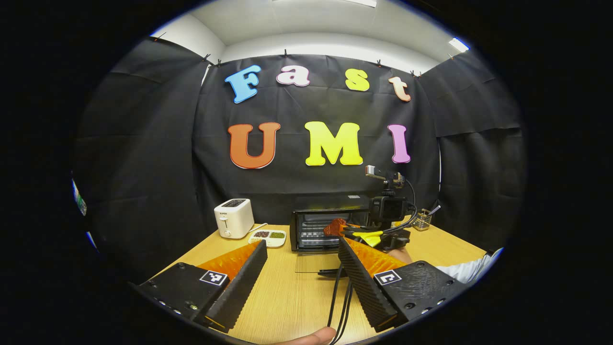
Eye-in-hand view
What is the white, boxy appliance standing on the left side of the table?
It is a toaster.
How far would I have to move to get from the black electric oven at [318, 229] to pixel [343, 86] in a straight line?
Just about 98.7cm.
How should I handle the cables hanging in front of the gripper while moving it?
Keep them clear of the jaws so they don't get pinched or snagged.
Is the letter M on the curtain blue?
No, the letter M is yellow.
